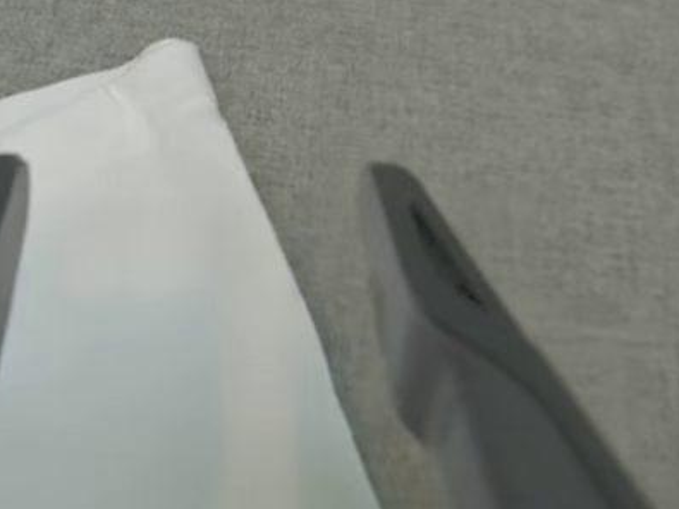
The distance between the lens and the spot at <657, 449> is 0.164 m.
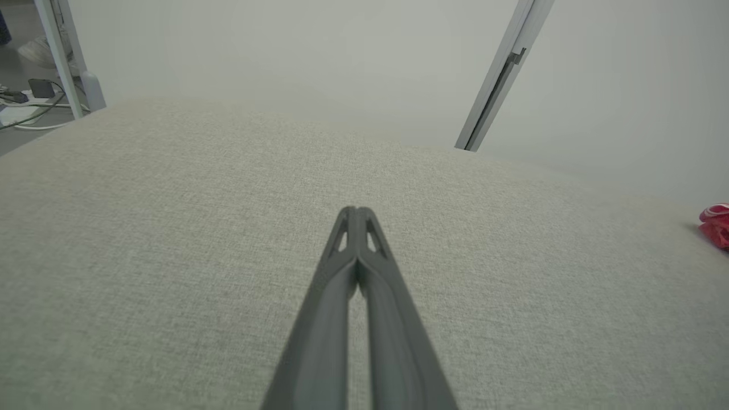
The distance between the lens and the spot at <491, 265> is 0.233 m.
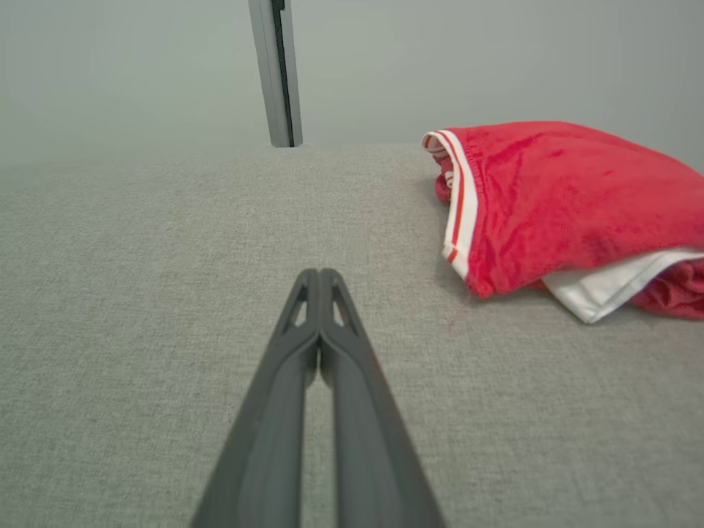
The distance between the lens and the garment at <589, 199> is 0.204 m.
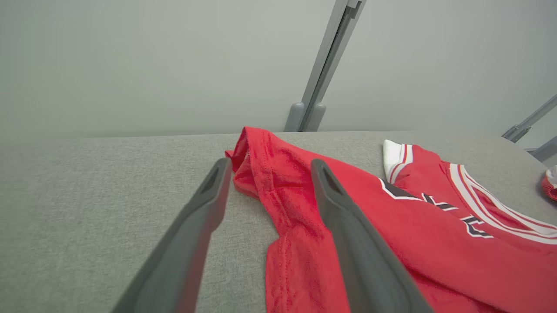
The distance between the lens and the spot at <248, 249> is 0.191 m.
